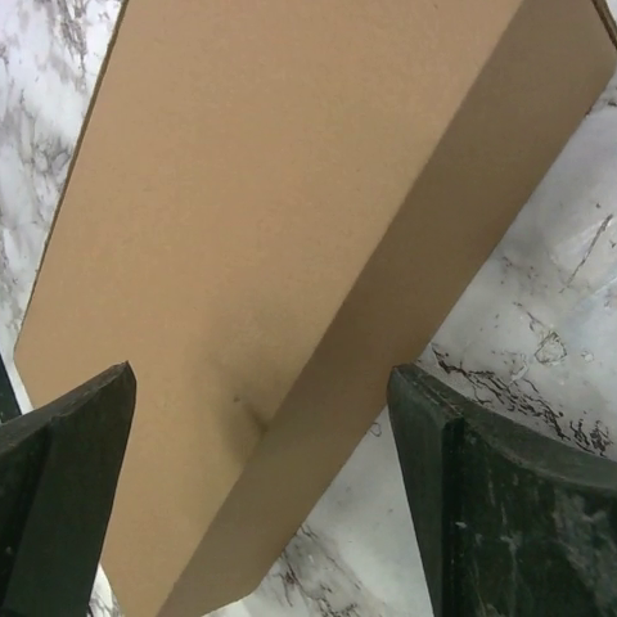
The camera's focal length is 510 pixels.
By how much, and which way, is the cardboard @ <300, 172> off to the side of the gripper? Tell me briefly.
From here, 0.5 inches right.
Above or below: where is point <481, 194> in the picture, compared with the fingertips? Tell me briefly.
In the picture, point <481, 194> is above the fingertips.
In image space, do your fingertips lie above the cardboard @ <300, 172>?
No.
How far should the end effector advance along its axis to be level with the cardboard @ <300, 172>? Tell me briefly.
Approximately 1.8 inches.
